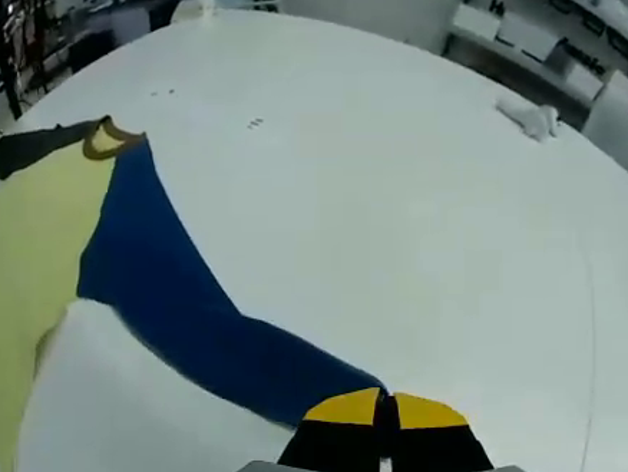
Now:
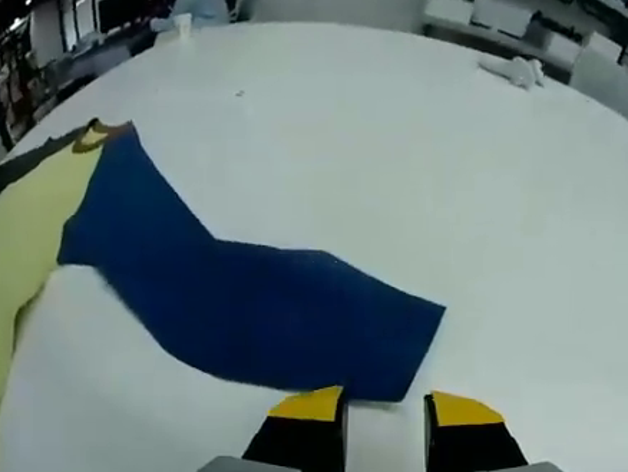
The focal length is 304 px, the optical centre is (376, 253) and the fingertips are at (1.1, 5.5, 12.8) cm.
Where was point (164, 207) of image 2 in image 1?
[172, 243]
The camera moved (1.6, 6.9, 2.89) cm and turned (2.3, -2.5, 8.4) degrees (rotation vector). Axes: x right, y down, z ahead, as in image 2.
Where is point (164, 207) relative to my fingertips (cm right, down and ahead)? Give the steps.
Match in image 1: (172, 243)
Lens distortion: too large to triangulate
Estimated depth ≈ 19.2 cm
Right of the camera ≈ -16.5 cm
Down from the camera ≈ -3.6 cm
Offset = (right, down, depth) - fingertips = (-16.5, -3.6, 19.2) - (1.1, 5.5, 12.8) = (-17.6, -9.1, 6.4) cm
Between the fingers? no
